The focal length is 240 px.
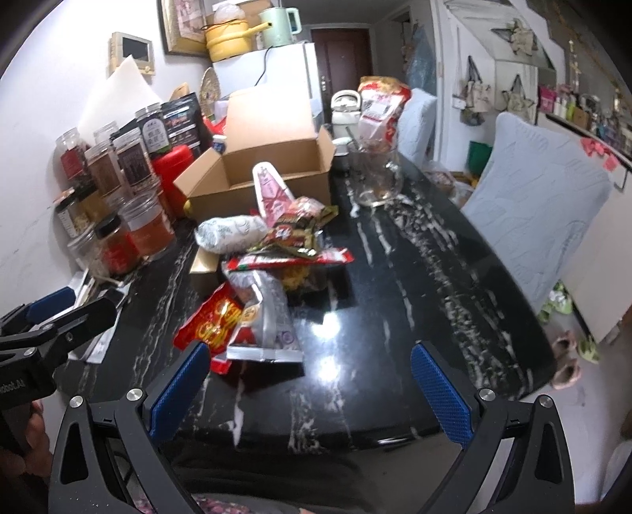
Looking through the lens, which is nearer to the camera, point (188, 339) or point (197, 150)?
point (188, 339)

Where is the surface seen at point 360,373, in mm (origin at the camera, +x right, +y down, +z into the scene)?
(47, 99, 213)

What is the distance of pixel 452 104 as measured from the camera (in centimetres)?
143.5

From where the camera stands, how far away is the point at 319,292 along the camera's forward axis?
29.2 cm

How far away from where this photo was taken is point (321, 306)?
0.28 meters

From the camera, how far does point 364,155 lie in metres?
0.35

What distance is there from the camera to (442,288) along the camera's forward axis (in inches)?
10.71

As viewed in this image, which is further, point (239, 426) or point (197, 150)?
point (197, 150)

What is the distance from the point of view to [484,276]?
0.28m

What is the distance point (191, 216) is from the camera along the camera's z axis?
0.44 metres

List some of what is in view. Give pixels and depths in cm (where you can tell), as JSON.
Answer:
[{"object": "flat red packet", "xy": [292, 259], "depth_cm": 26.1}, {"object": "glass mug", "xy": [375, 178]}, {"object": "large red-and-white bag", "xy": [379, 111], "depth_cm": 45.2}, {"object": "silver foil packet", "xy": [265, 316], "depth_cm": 21.2}, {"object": "dark crinkled wrapper", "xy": [298, 227], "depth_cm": 25.8}, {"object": "pink-and-white packet", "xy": [271, 194], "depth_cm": 33.1}]

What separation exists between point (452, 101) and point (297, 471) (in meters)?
2.35

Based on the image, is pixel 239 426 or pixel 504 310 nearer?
pixel 239 426

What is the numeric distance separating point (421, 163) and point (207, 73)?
0.83 m

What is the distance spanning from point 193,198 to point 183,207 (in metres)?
0.14

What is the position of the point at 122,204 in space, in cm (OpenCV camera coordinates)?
(-36.9, -12.7, 35.6)

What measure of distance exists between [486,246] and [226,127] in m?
0.64

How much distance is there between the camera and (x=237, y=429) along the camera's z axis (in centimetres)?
18.1
